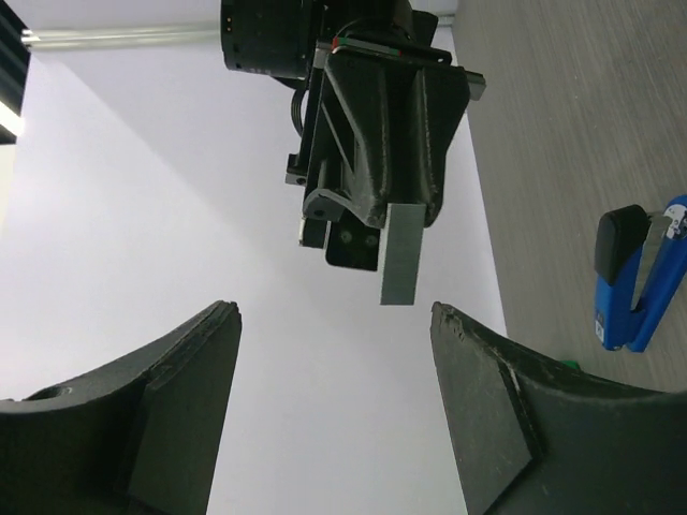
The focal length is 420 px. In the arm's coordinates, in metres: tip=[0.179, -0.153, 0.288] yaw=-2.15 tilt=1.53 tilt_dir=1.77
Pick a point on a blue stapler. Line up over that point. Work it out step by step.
Blue stapler: pixel (628, 315)
Going straight down, the gripper lands: right of the picture
Offset right in the picture ~ 0.063 m, ignoring height (the point only appears left of the landing spot because of the viewpoint)
Offset up in the picture ~ -0.208 m
Picture right, in the arm's axes = (cos(yaw), sin(yaw)) = (cos(-2.15), sin(-2.15)) = (-0.547, -0.837)
Picture up, in the arm's axes = (-sin(yaw), cos(yaw)) = (0.837, -0.547)
Move = offset right * picture right + offset up * picture up = 0.063 * (-0.547, -0.837) + (-0.208) * (0.837, -0.547) = (-0.209, 0.061) m
Goal = tip + move = (0.179, -0.153) + (-0.209, 0.061) = (-0.030, -0.092) m
Length of the move = sqrt((-0.209)**2 + 0.061**2) = 0.218 m
Lined up already (within 0.02 m)? 0.218 >= 0.02, so no
